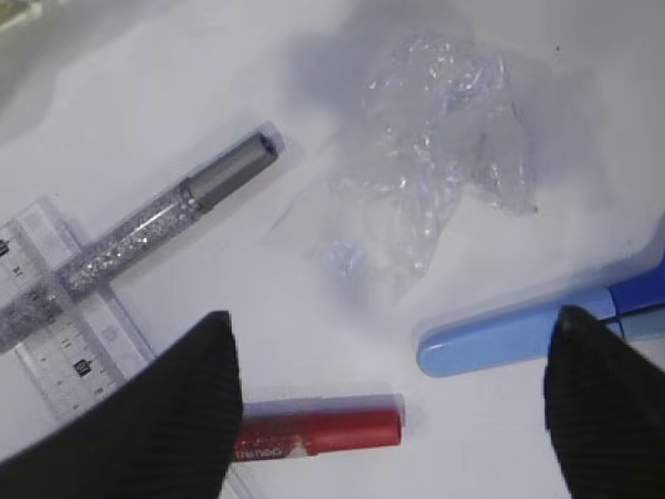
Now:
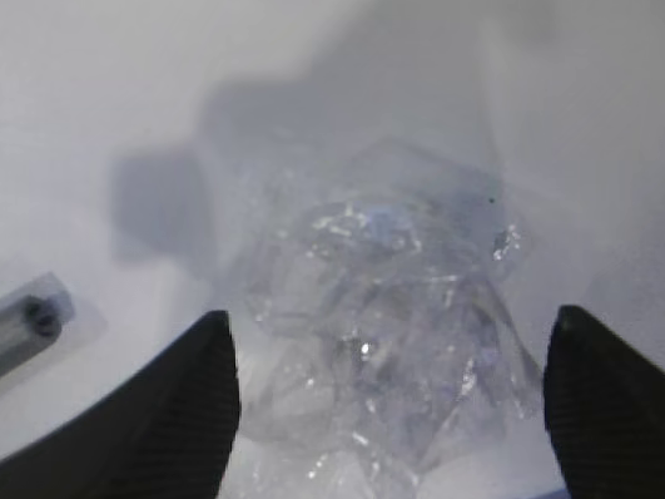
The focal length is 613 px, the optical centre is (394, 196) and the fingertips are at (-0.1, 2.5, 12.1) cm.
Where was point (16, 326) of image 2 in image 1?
[256, 147]
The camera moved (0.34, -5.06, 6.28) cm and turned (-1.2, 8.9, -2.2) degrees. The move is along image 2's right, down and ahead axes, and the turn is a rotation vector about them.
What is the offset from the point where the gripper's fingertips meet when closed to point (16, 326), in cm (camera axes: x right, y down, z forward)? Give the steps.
In image 1: (256, 147)
Lens distortion: small
With the camera's turn undone = (256, 147) rotated by (1.2, -8.9, 2.2) degrees = (153, 124)
Parallax in y = 124 - 326 = -202 px
Pixels from centre = 124 - 196 = -72 px
Depth = (focal length * move down - pixels from centre * move ahead) / parallax = (613 * (-5.06) - (-72) * 6.28) / (-202) = (-3101.78 - (-452.16)) / (-202) = -2649.62 / (-202) = 13.1 cm
Right of the camera = (x - centre x) * depth / focal length = (16 - 394) * 13.1 / 613 = -8.1 cm
Down from the camera = (y - centre y) * depth / focal length = (326 - 196) * 13.1 / 613 = 2.8 cm
From the fingertips = (right, down, depth) - fingertips = (-8.1, 2.8, 13.1) - (-0.1, 2.5, 12.1) = (-8.0, 0.3, 1.0) cm
Between the fingers? no
